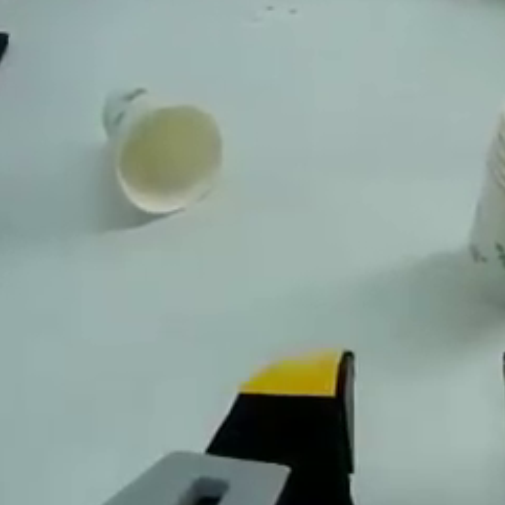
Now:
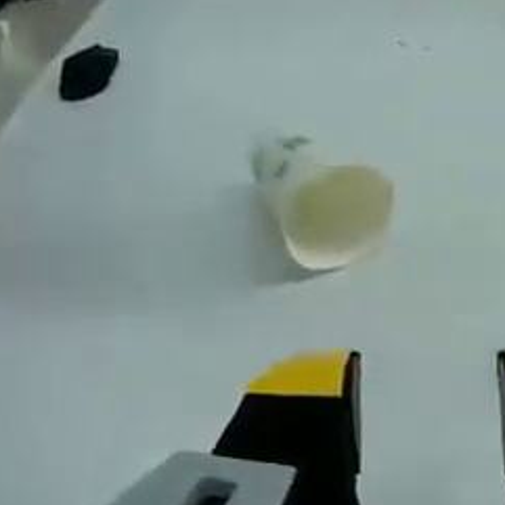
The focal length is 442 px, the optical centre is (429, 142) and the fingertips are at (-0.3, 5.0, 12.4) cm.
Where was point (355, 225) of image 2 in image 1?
[187, 167]
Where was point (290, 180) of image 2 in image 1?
[123, 128]
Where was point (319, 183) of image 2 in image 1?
[146, 127]
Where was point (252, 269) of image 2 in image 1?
[99, 218]
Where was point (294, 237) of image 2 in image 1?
[130, 183]
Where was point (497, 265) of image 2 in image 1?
[333, 204]
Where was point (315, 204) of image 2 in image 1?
[145, 148]
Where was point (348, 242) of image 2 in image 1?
[182, 184]
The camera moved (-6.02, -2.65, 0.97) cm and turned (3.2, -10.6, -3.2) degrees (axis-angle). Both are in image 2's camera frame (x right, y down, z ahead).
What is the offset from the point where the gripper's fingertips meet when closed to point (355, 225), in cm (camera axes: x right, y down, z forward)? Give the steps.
Match in image 1: (187, 167)
Lens distortion: too large to triangulate
Depth ≈ 26.4 cm
Right of the camera ≈ -4.5 cm
Down from the camera ≈ 5.1 cm
Offset = (right, down, depth) - fingertips = (-4.5, 5.1, 26.4) - (-0.3, 5.0, 12.4) = (-4.2, 0.1, 14.0) cm
Would closing now pinch that exact spot? no
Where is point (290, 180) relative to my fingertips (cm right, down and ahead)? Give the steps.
Match in image 1: (123, 128)
Lens distortion: too large to triangulate
Depth ≈ 24.0 cm
Right of the camera ≈ -7.8 cm
Down from the camera ≈ 2.1 cm
Offset = (right, down, depth) - fingertips = (-7.8, 2.1, 24.0) - (-0.3, 5.0, 12.4) = (-7.5, -2.9, 11.6) cm
Would closing now pinch that exact spot? no
